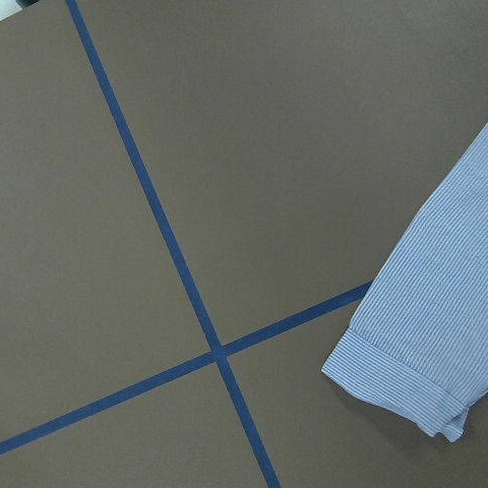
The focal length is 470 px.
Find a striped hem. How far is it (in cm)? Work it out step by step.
Location: (376, 378)
Edges: (386, 409), (412, 369)
Span in the image = sqrt((412 - 386)**2 + (409 - 369)**2) = 48 px
Real span ~ 3.8 cm
Distance = focal length * real span / span in the image = 470 * 3.8 / 48 = 37.2 cm
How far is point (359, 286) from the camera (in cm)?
40.8
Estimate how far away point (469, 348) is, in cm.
38.0
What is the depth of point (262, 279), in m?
0.419
